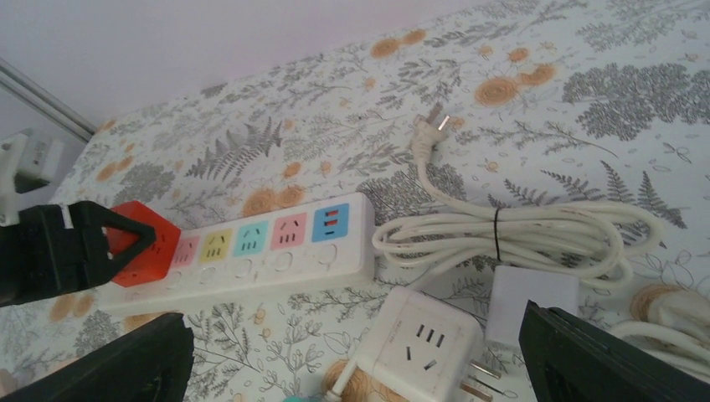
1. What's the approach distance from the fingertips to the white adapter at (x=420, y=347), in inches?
~3.1 in
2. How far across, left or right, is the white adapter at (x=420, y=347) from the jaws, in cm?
Right: 3.2 cm
